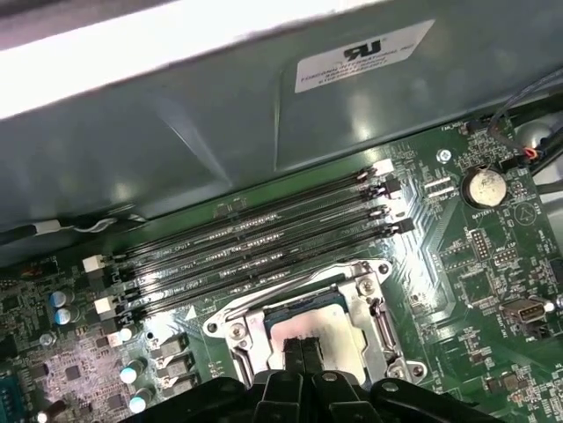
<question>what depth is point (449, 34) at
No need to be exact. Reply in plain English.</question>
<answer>The camera is 8 cm from point (449, 34).</answer>
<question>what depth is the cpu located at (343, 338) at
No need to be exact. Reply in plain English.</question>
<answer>The camera is 17 cm from the cpu located at (343, 338).</answer>
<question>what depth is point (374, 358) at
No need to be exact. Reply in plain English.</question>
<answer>The camera is 17 cm from point (374, 358).</answer>
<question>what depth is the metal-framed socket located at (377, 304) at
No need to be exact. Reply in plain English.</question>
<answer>The camera is 18 cm from the metal-framed socket located at (377, 304).</answer>
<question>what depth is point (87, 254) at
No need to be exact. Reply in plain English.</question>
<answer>The camera is 18 cm from point (87, 254).</answer>
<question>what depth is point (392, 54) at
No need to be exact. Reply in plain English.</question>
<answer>The camera is 8 cm from point (392, 54).</answer>
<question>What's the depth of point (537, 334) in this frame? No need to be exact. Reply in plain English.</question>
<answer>Estimated at 18 cm.</answer>
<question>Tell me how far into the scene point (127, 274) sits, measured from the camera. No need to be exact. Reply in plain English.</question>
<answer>That's 18 cm.</answer>
